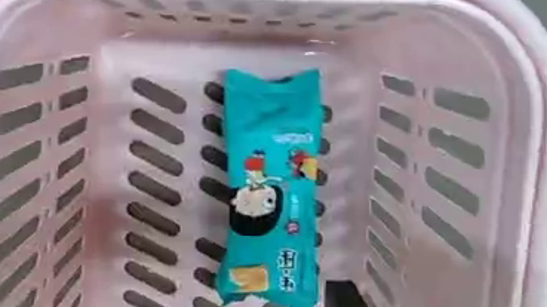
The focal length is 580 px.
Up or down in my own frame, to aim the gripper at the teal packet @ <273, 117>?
For pointing at the teal packet @ <273, 117>, the required vertical shift in the end effector's frame is up.
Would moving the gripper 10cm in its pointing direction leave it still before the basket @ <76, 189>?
yes
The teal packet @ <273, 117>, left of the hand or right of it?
Going by the photo, right.
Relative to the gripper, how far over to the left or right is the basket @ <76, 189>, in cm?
Roughly 5.3cm to the left for the basket @ <76, 189>.
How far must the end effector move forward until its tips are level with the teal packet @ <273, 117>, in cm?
14.3cm from the fingertips.
